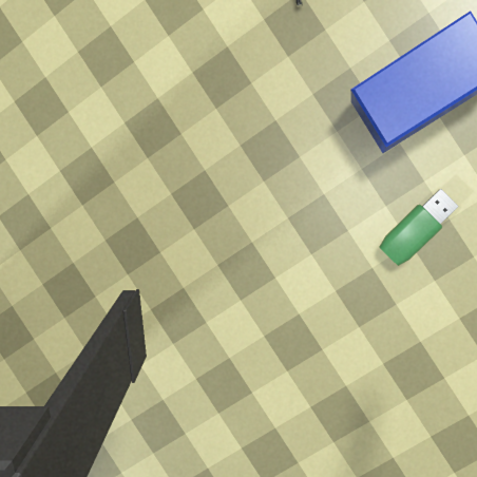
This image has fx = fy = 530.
Input: From the tips of the fingers, how far forward along the approach axis is the block?
a: 19.3 cm
b: 9.3 cm
Output: b
Input: how much sideways and how much vertical for the gripper to target the block
a: 5.1 cm right, 6.5 cm up
b: 5.1 cm left, 6.5 cm down
c: 5.1 cm left, 6.5 cm up
d: 5.1 cm right, 6.5 cm down
Output: a
Input: What's the along-axis gap between the gripper tips and the USB stick?
a: 4.4 cm
b: 2.0 cm
c: 9.6 cm
Output: c
Input: Point column 378, row 290 — depth?
a: 37.7 cm
b: 26.6 cm
c: 53.4 cm
d: 75.6 cm
Output: b
Input: Sideways and up-down adjustment to point the claw at point column 457, row 465?
a: 7.7 cm left, 11.9 cm down
b: 7.7 cm left, 11.9 cm up
c: 7.7 cm right, 11.9 cm up
d: 7.7 cm right, 11.9 cm down
Output: d
Input: What lateral correction lines the TCP up with the USB stick?
a: 5.3 cm right
b: 5.3 cm left
Output: a
Input: Which way is point column 13, row 271, left or right of the gripper jaws?
a: right
b: left
Output: b
Input: Point column 13, row 271 — depth?
a: 29.1 cm
b: 111.1 cm
c: 45.5 cm
d: 71.1 cm
Output: a
